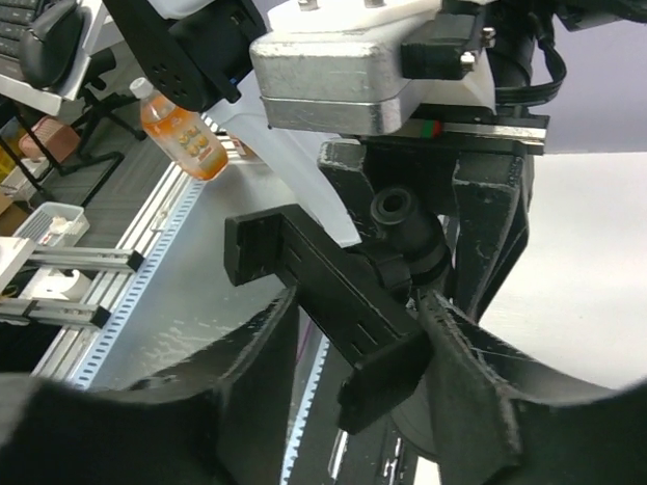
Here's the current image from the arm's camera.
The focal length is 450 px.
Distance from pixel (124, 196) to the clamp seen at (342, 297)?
2451mm
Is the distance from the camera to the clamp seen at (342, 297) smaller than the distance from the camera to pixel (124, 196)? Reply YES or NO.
YES
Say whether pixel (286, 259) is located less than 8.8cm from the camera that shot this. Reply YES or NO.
NO
